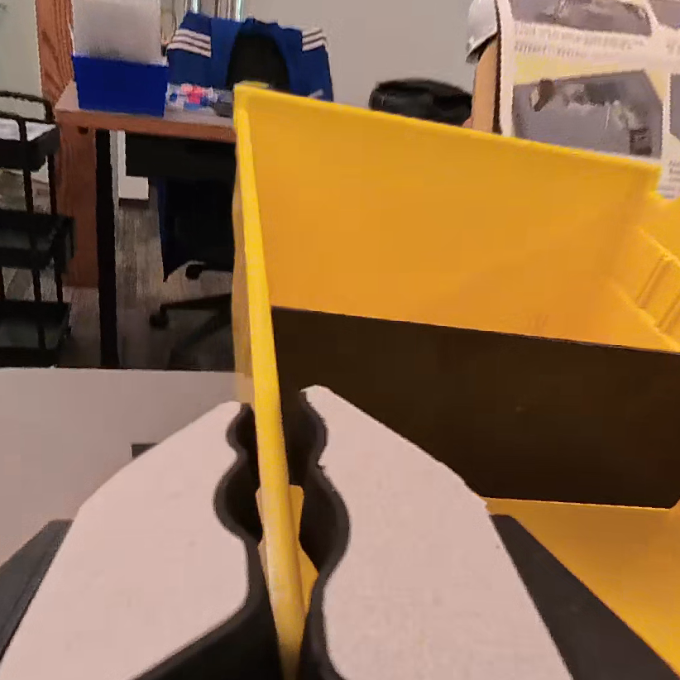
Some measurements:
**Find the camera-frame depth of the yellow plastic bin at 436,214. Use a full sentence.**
The distance between the lens and the yellow plastic bin at 436,214 is 34.8 cm.

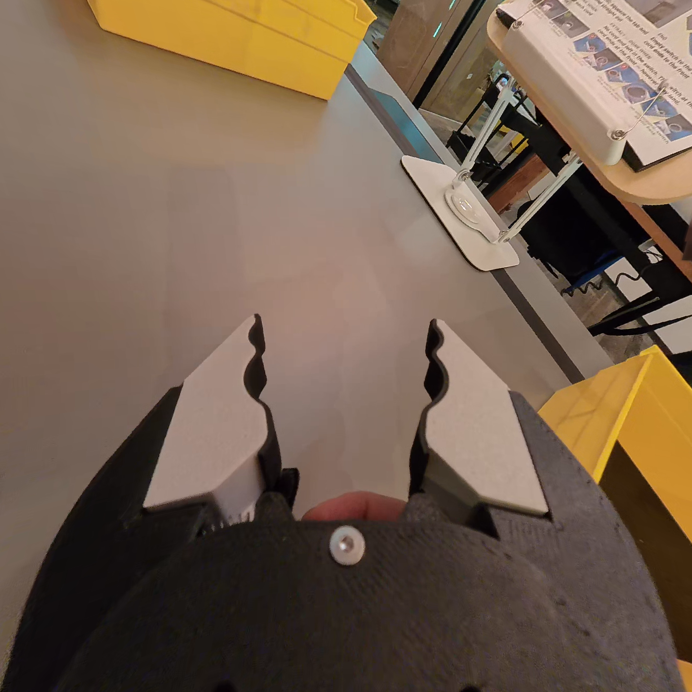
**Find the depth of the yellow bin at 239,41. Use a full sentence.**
The distance between the lens and the yellow bin at 239,41 is 30.2 cm.

